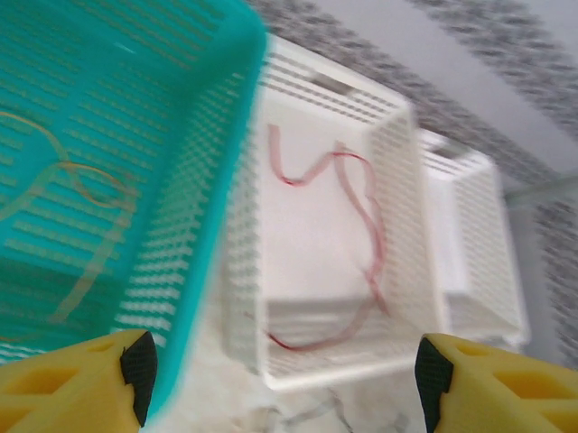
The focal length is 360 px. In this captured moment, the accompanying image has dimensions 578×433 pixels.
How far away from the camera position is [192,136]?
33.4 cm

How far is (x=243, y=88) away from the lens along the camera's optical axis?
0.30 m

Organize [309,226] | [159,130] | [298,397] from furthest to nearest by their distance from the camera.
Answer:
[309,226], [298,397], [159,130]

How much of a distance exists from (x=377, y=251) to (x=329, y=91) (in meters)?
0.22

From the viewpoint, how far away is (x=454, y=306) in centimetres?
56.4

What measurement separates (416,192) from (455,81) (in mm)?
171

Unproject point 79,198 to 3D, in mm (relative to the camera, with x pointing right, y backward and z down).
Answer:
(-172, -299, -18)

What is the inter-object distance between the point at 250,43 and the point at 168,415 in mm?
340

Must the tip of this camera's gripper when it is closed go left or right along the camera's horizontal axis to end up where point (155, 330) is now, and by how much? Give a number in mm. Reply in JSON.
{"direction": "left", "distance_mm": 86}

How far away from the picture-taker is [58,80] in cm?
31.1

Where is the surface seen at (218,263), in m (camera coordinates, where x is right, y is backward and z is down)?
(-0.066, -0.362, 0.045)

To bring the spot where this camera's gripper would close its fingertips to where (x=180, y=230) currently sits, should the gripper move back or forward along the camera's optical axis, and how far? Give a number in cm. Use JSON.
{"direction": "forward", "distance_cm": 18.0}

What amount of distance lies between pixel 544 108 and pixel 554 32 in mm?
160

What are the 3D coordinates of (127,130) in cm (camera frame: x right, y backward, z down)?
(-14.8, -33.7, -8.5)

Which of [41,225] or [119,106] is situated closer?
[41,225]

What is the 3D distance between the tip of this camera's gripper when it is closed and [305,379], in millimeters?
224

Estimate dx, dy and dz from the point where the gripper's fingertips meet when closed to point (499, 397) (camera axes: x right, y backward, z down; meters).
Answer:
(0.037, 0.033, -0.003)

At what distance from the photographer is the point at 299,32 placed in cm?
42.2

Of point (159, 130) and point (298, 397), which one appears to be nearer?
point (159, 130)

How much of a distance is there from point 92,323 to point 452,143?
515mm

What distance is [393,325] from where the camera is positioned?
46.4cm

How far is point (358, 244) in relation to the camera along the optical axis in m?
0.48

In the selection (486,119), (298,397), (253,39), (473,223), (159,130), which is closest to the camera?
(253,39)

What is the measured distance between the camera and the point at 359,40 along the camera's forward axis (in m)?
0.43

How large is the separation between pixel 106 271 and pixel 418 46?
1.407ft

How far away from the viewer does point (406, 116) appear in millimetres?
488

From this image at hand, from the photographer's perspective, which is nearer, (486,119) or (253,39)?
(253,39)
